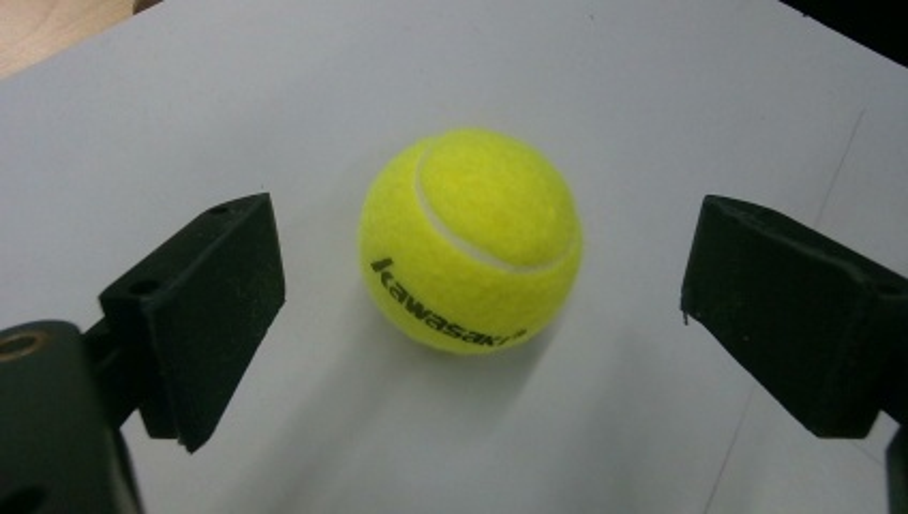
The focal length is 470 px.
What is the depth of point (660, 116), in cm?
23.1
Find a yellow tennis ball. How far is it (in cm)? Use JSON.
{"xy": [472, 238], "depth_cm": 11.0}
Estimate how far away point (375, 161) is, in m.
0.19
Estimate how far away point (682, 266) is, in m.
0.19
